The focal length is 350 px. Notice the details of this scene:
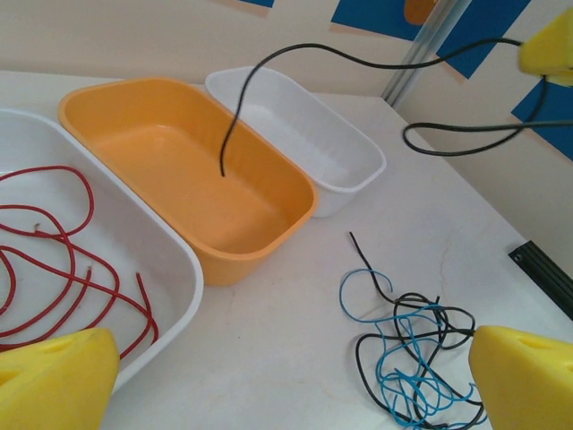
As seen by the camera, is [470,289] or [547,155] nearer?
[470,289]

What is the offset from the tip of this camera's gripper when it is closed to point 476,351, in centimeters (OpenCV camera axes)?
(4.8, 0.1, -0.3)

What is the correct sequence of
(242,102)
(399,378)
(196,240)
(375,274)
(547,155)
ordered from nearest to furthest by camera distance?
(196,240), (399,378), (375,274), (242,102), (547,155)

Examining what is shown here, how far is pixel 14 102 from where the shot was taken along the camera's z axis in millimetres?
379

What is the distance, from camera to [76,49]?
0.437 m

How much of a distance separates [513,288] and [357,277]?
0.886 ft

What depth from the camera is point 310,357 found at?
1.023ft

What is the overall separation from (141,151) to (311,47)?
0.380 metres

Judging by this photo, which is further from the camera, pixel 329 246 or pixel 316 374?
pixel 329 246

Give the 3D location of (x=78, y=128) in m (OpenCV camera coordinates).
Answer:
(-0.202, -0.083, 0.338)

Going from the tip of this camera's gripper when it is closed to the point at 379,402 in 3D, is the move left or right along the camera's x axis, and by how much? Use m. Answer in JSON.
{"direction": "right", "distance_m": 0.078}

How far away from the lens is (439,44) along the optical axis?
0.747m

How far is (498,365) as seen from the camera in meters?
0.082

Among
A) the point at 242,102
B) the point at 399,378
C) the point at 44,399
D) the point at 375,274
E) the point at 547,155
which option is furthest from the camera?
the point at 547,155

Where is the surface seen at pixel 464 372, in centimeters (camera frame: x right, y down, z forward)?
(18.7, 16.7, 36.9)

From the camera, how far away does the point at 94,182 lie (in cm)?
29.0

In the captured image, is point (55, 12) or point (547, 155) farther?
point (547, 155)

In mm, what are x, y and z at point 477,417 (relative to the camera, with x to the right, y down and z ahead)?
(164, 175, 300)

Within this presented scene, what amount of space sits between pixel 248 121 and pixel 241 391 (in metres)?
0.376

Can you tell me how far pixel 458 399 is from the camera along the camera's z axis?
33.1cm

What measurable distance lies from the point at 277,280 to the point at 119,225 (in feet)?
0.508

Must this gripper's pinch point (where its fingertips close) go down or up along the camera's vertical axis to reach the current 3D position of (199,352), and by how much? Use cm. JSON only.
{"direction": "down", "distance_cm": 7.5}

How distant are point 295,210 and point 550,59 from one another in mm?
247

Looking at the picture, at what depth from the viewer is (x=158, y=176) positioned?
1.256 ft

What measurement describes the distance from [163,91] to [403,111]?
61.6cm

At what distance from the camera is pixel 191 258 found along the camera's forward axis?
0.256 m

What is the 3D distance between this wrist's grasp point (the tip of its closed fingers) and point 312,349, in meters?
0.241
